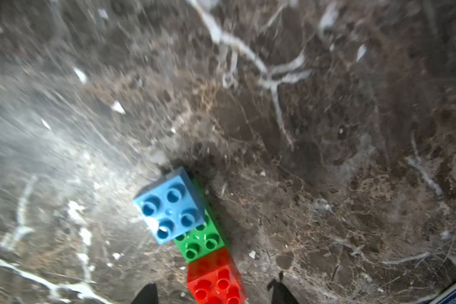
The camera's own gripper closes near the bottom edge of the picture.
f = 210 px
[request] Describe the move, relative to the hand, that would put the fingertips at the small blue studded brick at (170, 205). I need it in mm. Answer in a sentence.
[reply] I can touch the small blue studded brick at (170, 205) with my fingertips by moving 24 mm to the left, 18 mm up and 39 mm forward.
[request] am I lined up on the green brick at (204, 239) to within 30 mm
Reply YES or NO.
[reply] YES
[request] Quick check: fingertips to the green brick at (204, 239), along the approach axis, how far? I need it in mm. Answer in a sentence.
[reply] For the fingertips to be even with the green brick at (204, 239), the arm must advance 53 mm.
